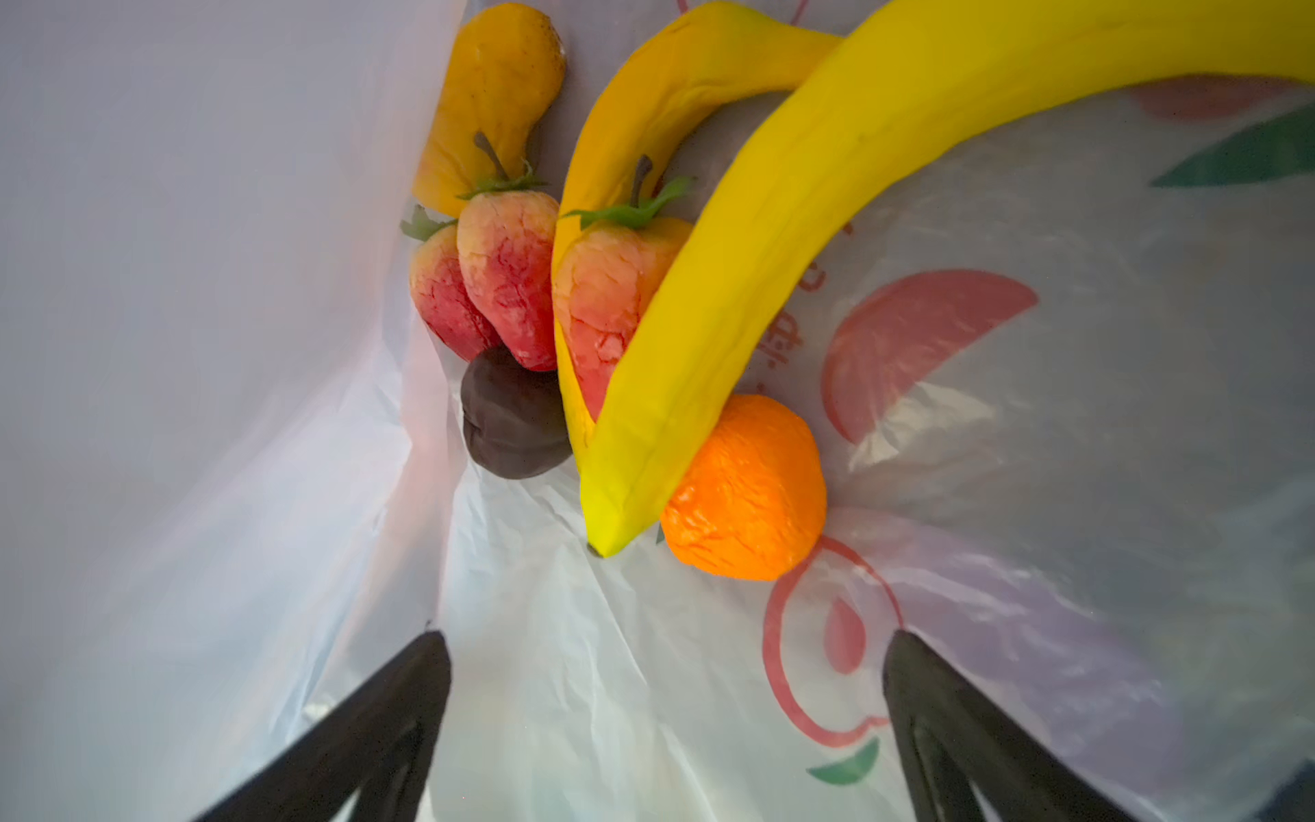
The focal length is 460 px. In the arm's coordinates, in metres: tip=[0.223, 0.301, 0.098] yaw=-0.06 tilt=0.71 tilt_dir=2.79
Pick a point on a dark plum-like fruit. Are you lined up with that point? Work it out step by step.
Dark plum-like fruit: at (513, 419)
Where the gripper would land if lowered vertically: (779, 546)
Error right in the image ≈ -0.118 m
Error up in the image ≈ 0.014 m
Image right, in the arm's axes = (cos(yaw), sin(yaw)) = (cos(-0.06), sin(-0.06)) = (0.998, -0.060)
Image up, in the arm's axes = (-sin(yaw), cos(yaw)) = (0.060, 0.998)
Move = error right × image right + error up × image up = -0.118 × (0.998, -0.060) + 0.014 × (0.060, 0.998) = (-0.117, 0.021) m
Goal = tip + move = (0.223, 0.301) + (-0.117, 0.021) = (0.106, 0.322) m
Length of the move = √((-0.117)² + 0.021²) = 0.119 m
Lined up (within 0.02 m)? 0.119 ≥ 0.02, so no
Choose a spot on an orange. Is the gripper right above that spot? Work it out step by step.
Orange: at (746, 490)
Where the gripper would land if lowered vertically: (779, 546)
Error right in the image ≈ -0.010 m
Error up in the image ≈ 0.014 m
Image right, in the arm's axes = (cos(yaw), sin(yaw)) = (cos(-0.06), sin(-0.06)) = (0.998, -0.060)
Image up, in the arm's axes = (-sin(yaw), cos(yaw)) = (0.060, 0.998)
Move = error right × image right + error up × image up = -0.010 × (0.998, -0.060) + 0.014 × (0.060, 0.998) = (-0.009, 0.015) m
Goal = tip + move = (0.223, 0.301) + (-0.009, 0.015) = (0.214, 0.316) m
Length of the move = √((-0.009)² + 0.015²) = 0.017 m
Lined up (within 0.02 m)? 0.017 < 0.02, so yes
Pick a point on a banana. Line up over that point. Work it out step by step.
Banana: at (782, 249)
Where the gripper would land if lowered vertically: (779, 546)
Error right in the image ≈ -0.002 m
Error up in the image ≈ 0.077 m
Image right, in the arm's axes = (cos(yaw), sin(yaw)) = (cos(-0.06), sin(-0.06)) = (0.998, -0.060)
Image up, in the arm's axes = (-sin(yaw), cos(yaw)) = (0.060, 0.998)
Move = error right × image right + error up × image up = -0.002 × (0.998, -0.060) + 0.077 × (0.060, 0.998) = (0.003, 0.077) m
Goal = tip + move = (0.223, 0.301) + (0.003, 0.077) = (0.226, 0.378) m
Length of the move = √(0.003² + 0.077²) = 0.077 m
Lined up already (within 0.02 m)? 0.077 ≥ 0.02, so no
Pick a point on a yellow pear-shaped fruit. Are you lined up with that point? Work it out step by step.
Yellow pear-shaped fruit: at (490, 93)
Where the gripper would land if lowered vertically: (779, 546)
Error right in the image ≈ -0.129 m
Error up in the image ≈ 0.132 m
Image right, in the arm's axes = (cos(yaw), sin(yaw)) = (cos(-0.06), sin(-0.06)) = (0.998, -0.060)
Image up, in the arm's axes = (-sin(yaw), cos(yaw)) = (0.060, 0.998)
Move = error right × image right + error up × image up = -0.129 × (0.998, -0.060) + 0.132 × (0.060, 0.998) = (-0.121, 0.139) m
Goal = tip + move = (0.223, 0.301) + (-0.121, 0.139) = (0.102, 0.440) m
Length of the move = √((-0.121)² + 0.139²) = 0.184 m
Lined up (within 0.02 m)? 0.184 ≥ 0.02, so no
